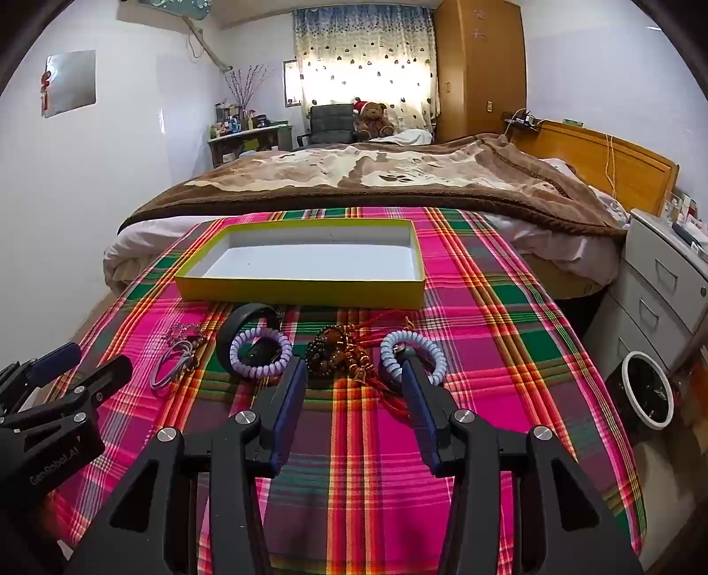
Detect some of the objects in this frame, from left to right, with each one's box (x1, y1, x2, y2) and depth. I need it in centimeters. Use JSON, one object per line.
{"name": "brown blanket", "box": [120, 134, 626, 239], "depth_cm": 110.1}
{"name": "yellow-green box", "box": [175, 218, 425, 310], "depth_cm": 32.8}
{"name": "black wristband", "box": [215, 303, 280, 377], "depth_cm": 21.1}
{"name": "spiral hair tie", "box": [230, 326, 292, 379], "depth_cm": 19.2}
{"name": "black office chair", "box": [297, 104, 357, 148], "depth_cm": 218.0}
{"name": "brown beaded bracelet", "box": [305, 325, 374, 382], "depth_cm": 20.3}
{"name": "brown teddy bear", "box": [354, 101, 395, 141], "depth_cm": 216.7}
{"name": "spiral hair tie", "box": [380, 330, 447, 386], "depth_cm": 18.5}

